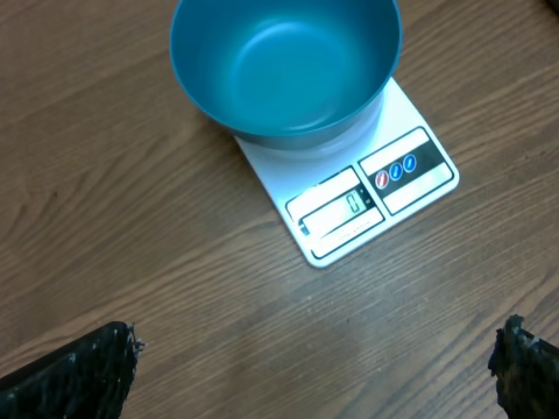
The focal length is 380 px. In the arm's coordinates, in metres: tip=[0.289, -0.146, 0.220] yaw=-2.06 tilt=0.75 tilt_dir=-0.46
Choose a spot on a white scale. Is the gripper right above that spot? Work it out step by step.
White scale: pixel (347, 186)
Going straight down, the gripper lands at: (324, 330)
Error right in the image ~ 0.019 m
Error up in the image ~ 0.118 m
Image right, in the arm's axes = (cos(yaw), sin(yaw)) = (cos(-2.06), sin(-2.06)) = (-0.470, -0.883)
Image up, in the arm's axes = (-sin(yaw), cos(yaw)) = (0.883, -0.470)
Move = error right * image right + error up * image up = 0.019 * (-0.470, -0.883) + 0.118 * (0.883, -0.470) = (0.095, -0.072) m
New position = tip + move = (0.289, -0.146) + (0.095, -0.072) = (0.384, -0.218) m
Length of the move = sqrt(0.095**2 + (-0.072)**2) = 0.119 m
Lined up (within 0.02 m)? 0.119 >= 0.02, so no
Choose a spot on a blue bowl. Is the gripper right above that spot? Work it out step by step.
Blue bowl: pixel (285, 63)
Going straight down, the gripper lands at: (324, 330)
Error right in the image ~ -0.035 m
Error up in the image ~ 0.225 m
Image right, in the arm's axes = (cos(yaw), sin(yaw)) = (cos(-2.06), sin(-2.06)) = (-0.470, -0.883)
Image up, in the arm's axes = (-sin(yaw), cos(yaw)) = (0.883, -0.470)
Move = error right * image right + error up * image up = -0.035 * (-0.470, -0.883) + 0.225 * (0.883, -0.470) = (0.215, -0.075) m
New position = tip + move = (0.289, -0.146) + (0.215, -0.075) = (0.504, -0.221) m
Length of the move = sqrt(0.215**2 + (-0.075)**2) = 0.228 m
Lined up (within 0.02 m)? 0.228 >= 0.02, so no
